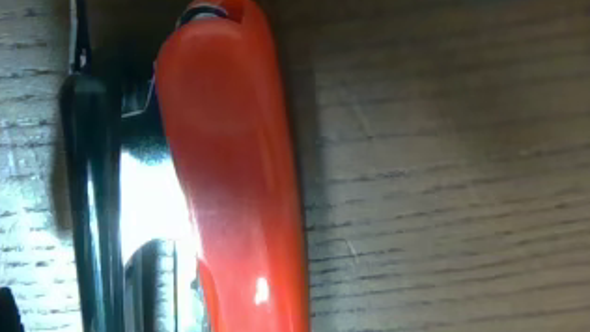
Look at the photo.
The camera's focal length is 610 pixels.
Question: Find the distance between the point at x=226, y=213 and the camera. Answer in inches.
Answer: 3.5

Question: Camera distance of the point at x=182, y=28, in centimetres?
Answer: 7.8

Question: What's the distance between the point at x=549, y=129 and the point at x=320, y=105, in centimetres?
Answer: 4.3

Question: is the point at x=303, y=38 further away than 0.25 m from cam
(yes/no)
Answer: no

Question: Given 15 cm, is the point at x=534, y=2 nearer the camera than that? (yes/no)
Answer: yes

